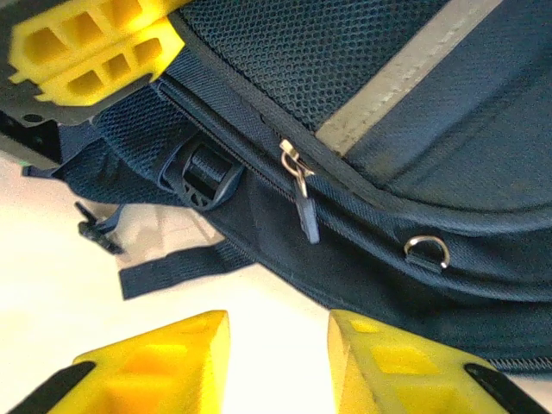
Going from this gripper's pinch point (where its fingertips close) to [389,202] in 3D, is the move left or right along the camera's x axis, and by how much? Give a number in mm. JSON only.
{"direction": "right", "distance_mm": 31}

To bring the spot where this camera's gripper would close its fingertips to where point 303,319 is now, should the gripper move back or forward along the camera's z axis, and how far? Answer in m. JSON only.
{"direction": "forward", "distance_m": 0.124}

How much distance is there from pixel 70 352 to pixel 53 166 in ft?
0.73

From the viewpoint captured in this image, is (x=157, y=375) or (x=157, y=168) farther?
(x=157, y=168)

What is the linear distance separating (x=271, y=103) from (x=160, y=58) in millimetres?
52

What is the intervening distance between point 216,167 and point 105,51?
10.8cm

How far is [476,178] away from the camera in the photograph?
92mm

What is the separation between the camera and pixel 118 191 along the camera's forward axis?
26.9 cm

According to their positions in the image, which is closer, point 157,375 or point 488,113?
point 157,375

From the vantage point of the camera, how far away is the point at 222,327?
0.09 m

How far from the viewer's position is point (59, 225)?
0.31 meters

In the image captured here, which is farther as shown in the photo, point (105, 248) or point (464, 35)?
point (105, 248)

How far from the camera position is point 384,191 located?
0.10m

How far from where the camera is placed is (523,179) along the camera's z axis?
8.8 centimetres

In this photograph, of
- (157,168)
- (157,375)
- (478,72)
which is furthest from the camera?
(157,168)

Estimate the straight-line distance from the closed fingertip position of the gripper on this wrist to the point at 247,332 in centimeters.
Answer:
14.8

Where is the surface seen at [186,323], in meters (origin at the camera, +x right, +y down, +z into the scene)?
(-0.021, 0.028, 0.082)

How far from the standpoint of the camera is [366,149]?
0.314 feet

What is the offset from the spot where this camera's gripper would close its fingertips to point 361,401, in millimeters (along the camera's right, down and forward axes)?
(15, 2, -33)

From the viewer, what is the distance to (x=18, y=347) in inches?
12.65

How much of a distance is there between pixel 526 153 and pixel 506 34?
32 millimetres

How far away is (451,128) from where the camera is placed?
0.09 meters

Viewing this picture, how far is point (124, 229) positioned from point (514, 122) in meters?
0.27

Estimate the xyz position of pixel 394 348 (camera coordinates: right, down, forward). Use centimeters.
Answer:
(2.5, 3.0, 7.1)

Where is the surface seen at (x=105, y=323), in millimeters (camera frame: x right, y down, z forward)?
(-141, 97, 281)

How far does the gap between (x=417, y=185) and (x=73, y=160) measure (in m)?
0.28

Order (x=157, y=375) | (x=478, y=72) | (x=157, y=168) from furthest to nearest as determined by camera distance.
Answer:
(x=157, y=168) > (x=478, y=72) > (x=157, y=375)
